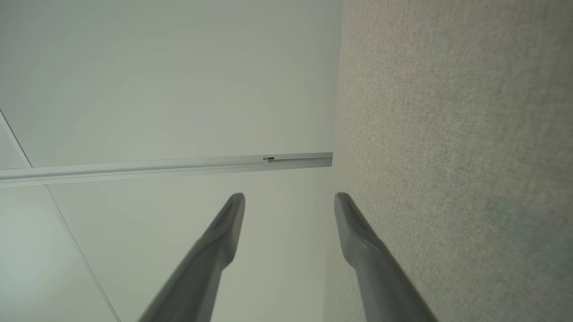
Comparing how far the surface at 127,182 and the surface at 303,301 are from the camera, the farther is the surface at 303,301.
In the real scene, the surface at 228,42 and the surface at 370,45 are separated by 0.48 m, point to point.
Seen from the camera, the surface at 370,45 lies at a depth of 0.23 m.
